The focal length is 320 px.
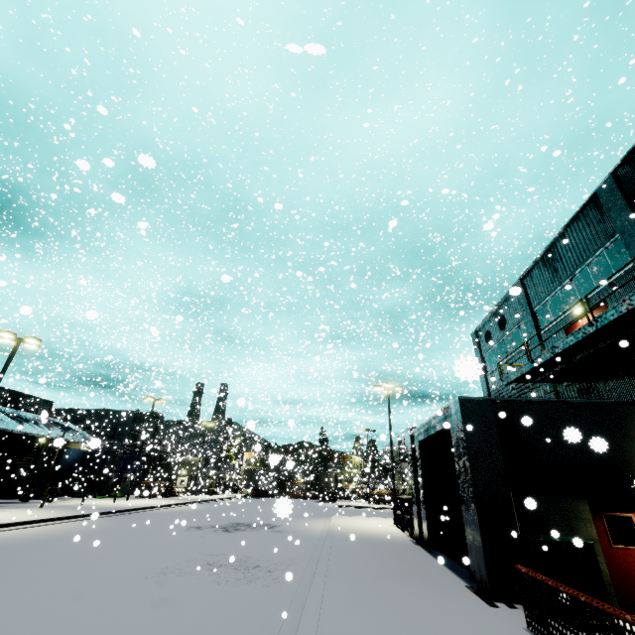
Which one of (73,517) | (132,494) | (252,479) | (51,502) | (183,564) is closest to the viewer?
(183,564)

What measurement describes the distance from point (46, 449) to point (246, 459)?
3540 cm

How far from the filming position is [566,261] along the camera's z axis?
16.9 meters

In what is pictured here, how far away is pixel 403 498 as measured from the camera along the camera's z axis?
66.1 feet

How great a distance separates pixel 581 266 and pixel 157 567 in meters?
21.9

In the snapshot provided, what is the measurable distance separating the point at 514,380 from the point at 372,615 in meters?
13.5

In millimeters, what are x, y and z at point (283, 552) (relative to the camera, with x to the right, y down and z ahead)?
(-1431, 9810, 13273)

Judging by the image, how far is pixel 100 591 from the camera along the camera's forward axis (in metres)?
7.86

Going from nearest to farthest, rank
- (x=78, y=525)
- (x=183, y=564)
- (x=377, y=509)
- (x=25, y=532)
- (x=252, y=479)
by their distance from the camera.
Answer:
(x=183, y=564) → (x=25, y=532) → (x=78, y=525) → (x=377, y=509) → (x=252, y=479)

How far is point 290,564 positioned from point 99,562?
20.8 feet

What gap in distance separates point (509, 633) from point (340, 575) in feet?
15.1

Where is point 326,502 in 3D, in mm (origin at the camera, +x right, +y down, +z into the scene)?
(1466, 28776, 49375)

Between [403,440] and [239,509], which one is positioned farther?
[403,440]

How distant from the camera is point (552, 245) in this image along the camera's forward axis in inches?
710

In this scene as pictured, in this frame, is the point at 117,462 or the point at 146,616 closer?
the point at 146,616

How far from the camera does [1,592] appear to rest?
7.51 metres

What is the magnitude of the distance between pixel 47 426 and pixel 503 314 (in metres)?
47.3

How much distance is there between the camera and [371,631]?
5.76 m

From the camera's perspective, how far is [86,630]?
5.90 metres

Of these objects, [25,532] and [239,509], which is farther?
[239,509]

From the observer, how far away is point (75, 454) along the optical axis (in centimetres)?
4078

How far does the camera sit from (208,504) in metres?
35.2

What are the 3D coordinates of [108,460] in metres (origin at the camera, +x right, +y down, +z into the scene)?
(-26.29, 18.05, 39.97)
